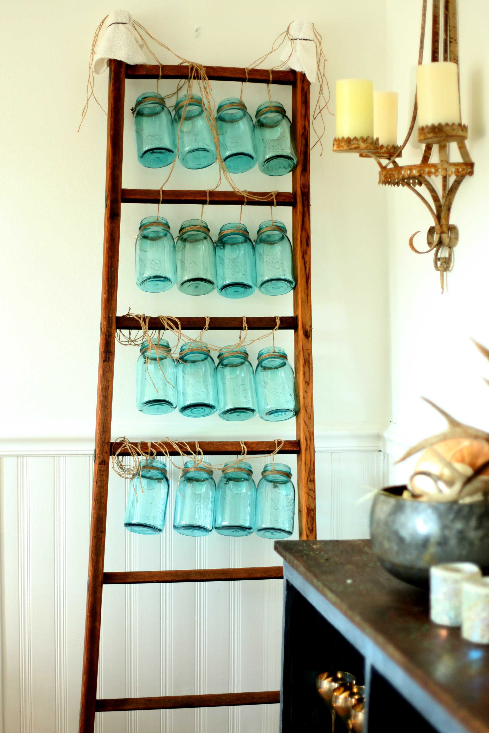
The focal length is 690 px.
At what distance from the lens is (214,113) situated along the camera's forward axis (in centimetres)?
203

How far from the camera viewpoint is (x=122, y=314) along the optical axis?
2.06 meters

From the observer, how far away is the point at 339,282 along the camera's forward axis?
2.13 m

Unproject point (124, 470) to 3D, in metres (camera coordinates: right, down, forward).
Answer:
(-0.32, 0.28, 1.85)

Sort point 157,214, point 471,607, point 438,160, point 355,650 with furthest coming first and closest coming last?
point 157,214 > point 438,160 > point 355,650 > point 471,607

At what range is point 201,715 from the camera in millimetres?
2091

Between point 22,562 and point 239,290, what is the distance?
1025 mm

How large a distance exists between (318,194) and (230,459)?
2.79ft

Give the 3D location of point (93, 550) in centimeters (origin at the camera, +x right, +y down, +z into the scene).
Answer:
(-39, 48, 180)

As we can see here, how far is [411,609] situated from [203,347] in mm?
1030

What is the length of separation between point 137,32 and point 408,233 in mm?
952

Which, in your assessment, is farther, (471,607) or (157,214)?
(157,214)

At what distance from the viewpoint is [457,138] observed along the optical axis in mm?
1446

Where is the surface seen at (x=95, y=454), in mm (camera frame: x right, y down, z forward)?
(-400, 237, 1845)

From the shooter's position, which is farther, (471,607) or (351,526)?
(351,526)

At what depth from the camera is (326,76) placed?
6.89 feet

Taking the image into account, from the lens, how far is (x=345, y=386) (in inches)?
84.0

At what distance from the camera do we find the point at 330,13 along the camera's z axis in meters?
2.10

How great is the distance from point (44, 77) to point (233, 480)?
50.2 inches

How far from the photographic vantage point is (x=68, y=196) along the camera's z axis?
2.02 meters

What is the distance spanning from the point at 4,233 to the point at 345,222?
1.01 meters

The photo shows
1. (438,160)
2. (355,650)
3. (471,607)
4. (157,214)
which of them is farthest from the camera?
(157,214)

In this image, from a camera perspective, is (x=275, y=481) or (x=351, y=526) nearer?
(x=275, y=481)
